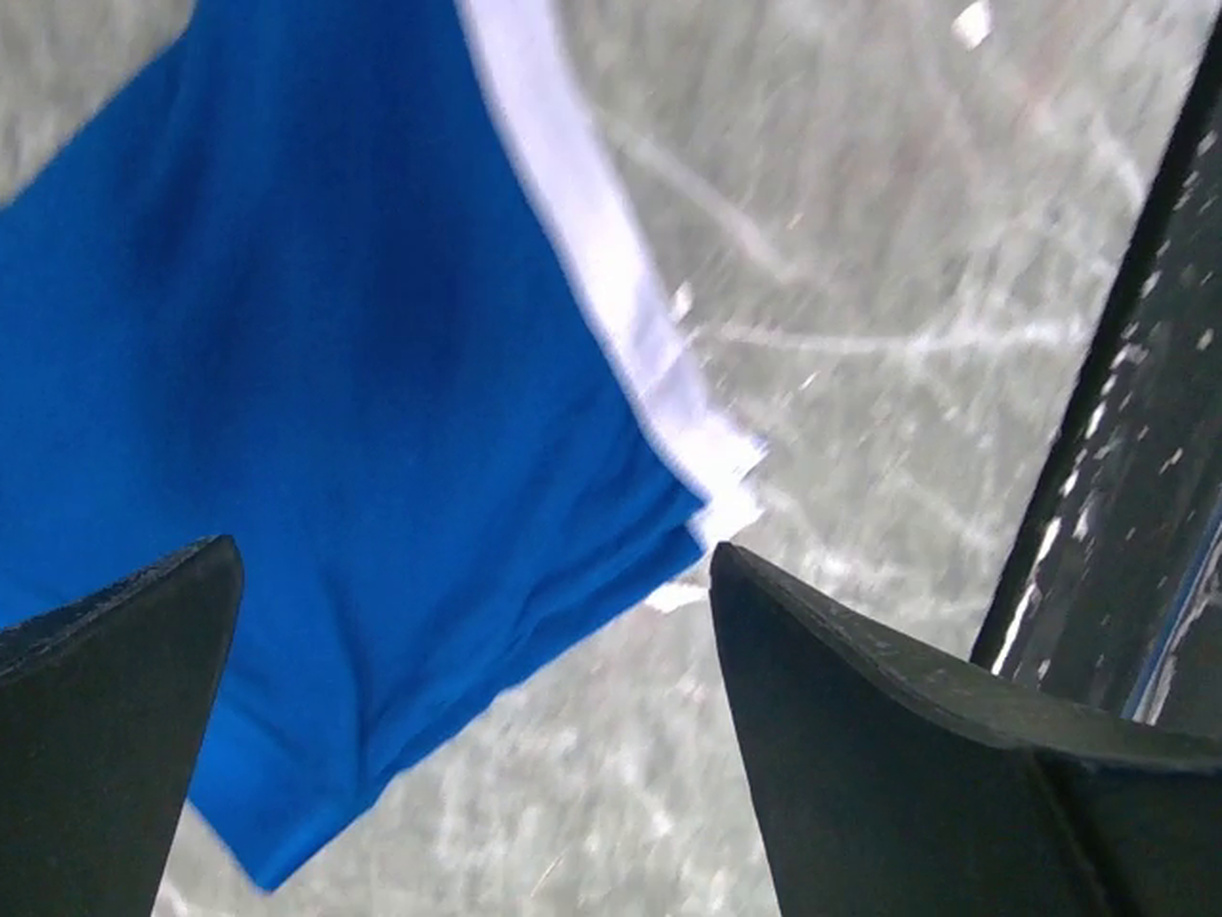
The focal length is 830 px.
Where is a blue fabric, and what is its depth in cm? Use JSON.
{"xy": [252, 342], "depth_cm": 20.0}
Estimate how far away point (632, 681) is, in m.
0.26
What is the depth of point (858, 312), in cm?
23.6
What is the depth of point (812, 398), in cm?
24.1
